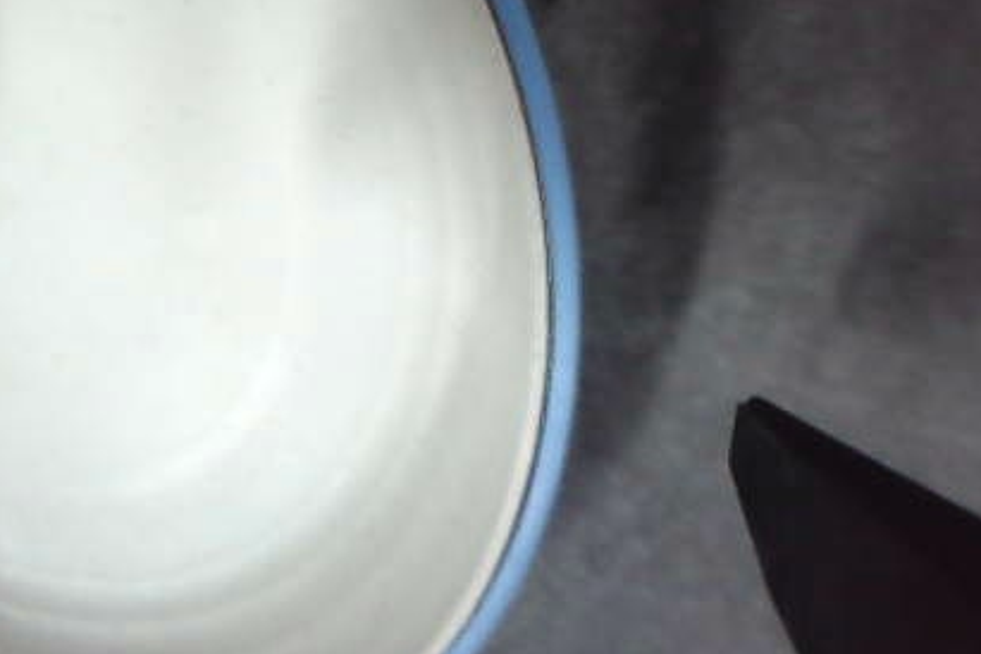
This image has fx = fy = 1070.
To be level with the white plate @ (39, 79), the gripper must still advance 7.3 centimeters.
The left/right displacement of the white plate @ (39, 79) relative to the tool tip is 5.2 centimeters left.
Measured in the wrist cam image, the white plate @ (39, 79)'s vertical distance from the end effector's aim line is 2.1 centimeters up.
